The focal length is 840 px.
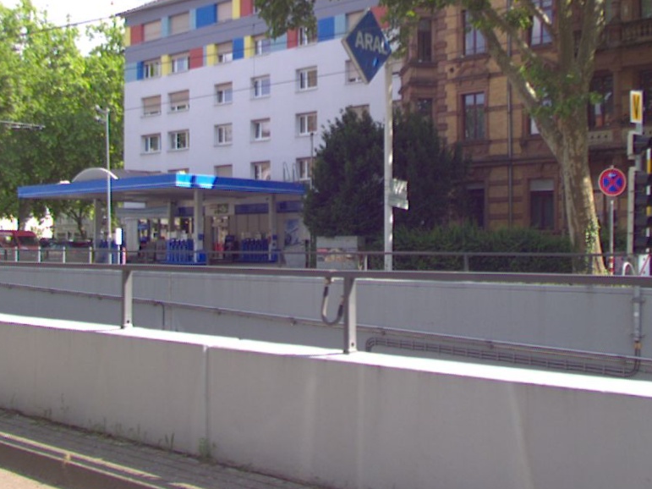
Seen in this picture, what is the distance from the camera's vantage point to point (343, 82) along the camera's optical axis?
51498 millimetres

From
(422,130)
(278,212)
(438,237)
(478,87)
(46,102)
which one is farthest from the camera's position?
(46,102)

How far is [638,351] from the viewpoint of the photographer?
448 inches

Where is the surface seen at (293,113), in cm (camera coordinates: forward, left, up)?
(5411, 210, 816)

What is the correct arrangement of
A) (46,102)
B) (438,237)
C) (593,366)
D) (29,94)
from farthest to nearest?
(46,102) → (29,94) → (438,237) → (593,366)

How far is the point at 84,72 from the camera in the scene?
71368 mm

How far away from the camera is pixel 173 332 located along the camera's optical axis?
57.3 feet

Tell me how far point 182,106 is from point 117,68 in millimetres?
14533

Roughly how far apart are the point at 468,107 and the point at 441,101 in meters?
1.27

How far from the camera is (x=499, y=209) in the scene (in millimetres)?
34722

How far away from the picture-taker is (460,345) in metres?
13.1

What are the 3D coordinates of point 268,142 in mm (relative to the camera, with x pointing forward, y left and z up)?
(55516, 3815, 6546)

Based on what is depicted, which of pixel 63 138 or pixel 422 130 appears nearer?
pixel 422 130

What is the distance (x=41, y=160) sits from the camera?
6892cm

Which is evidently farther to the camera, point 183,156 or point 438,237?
point 183,156

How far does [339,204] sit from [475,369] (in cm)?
1910

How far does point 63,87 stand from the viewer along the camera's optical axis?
6880cm

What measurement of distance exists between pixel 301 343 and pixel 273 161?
4081cm

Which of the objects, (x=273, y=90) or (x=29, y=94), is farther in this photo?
(x=29, y=94)

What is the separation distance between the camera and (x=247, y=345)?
16109 millimetres

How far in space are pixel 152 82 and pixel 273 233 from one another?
1721 cm

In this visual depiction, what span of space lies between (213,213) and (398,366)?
4609 centimetres

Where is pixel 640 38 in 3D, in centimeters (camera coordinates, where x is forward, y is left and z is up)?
(2983, -1106, 704)
